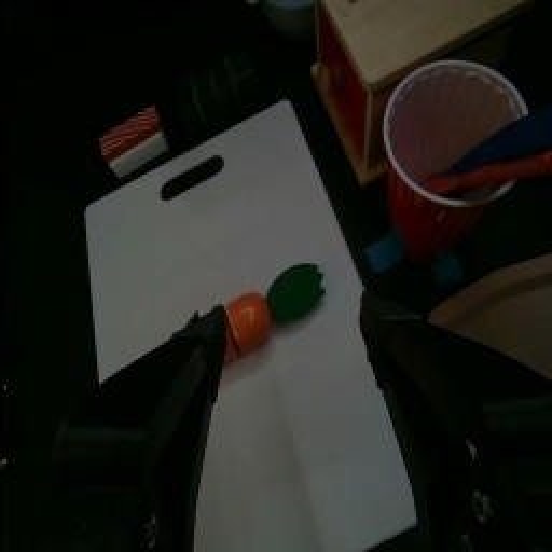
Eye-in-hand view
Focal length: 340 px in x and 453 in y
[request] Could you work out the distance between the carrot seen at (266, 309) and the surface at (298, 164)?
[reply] 15.0 cm
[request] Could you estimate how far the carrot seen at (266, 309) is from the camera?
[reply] 29.7 cm
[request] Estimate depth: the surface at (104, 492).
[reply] 7.2 cm
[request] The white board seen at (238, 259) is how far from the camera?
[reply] 35.4 cm
